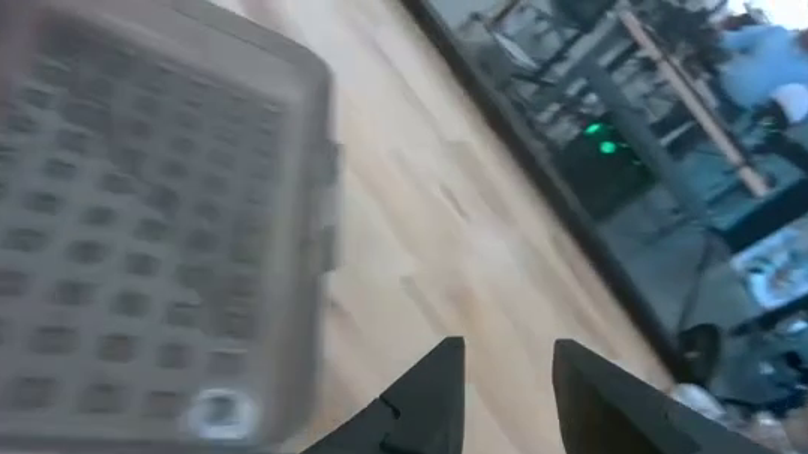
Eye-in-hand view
Would the gripper still be short of the grey lid @ x=126, y=238 after advancing 20 cm in the direction it points? Reply YES or NO. Answer: NO
What lateral correction lines the TCP up with the grey lid @ x=126, y=238? Roughly is fine. Answer in a sentence. Answer: Lining my fingers up with the grey lid @ x=126, y=238 takes a sideways move of 14 cm left.
